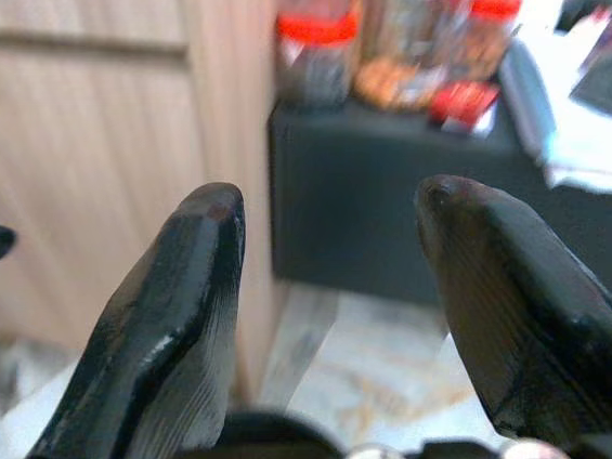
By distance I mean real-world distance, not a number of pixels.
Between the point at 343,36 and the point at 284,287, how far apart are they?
535 mm

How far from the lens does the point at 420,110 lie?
624 millimetres

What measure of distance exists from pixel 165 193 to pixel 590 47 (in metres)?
0.635

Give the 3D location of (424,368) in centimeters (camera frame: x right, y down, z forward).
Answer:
(25.0, 29.8, 94.5)

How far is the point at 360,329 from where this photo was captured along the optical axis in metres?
1.009

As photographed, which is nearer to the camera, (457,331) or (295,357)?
(457,331)

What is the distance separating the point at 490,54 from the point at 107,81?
0.551m

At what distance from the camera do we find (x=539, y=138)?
0.538 m

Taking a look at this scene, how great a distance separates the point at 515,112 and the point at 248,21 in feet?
1.289

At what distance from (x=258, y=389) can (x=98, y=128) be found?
0.593 m

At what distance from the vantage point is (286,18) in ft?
1.806

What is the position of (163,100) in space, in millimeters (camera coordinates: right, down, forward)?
(-135, -121, 409)

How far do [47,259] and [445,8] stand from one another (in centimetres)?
65.2

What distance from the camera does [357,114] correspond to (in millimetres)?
614

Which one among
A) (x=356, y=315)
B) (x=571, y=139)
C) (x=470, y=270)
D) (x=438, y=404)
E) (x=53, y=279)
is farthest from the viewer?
(x=356, y=315)

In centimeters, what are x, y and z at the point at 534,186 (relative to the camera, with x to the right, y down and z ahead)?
(29.1, -5.4, 57.0)

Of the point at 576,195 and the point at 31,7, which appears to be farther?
the point at 576,195

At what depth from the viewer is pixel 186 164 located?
45.7 centimetres

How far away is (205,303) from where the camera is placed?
0.196ft

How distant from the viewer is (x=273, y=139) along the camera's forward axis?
60.8 cm

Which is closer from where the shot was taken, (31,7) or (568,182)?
(31,7)

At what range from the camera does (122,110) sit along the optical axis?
42.8cm

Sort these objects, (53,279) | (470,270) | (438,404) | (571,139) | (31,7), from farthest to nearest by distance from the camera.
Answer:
(438,404) > (53,279) > (571,139) > (31,7) > (470,270)
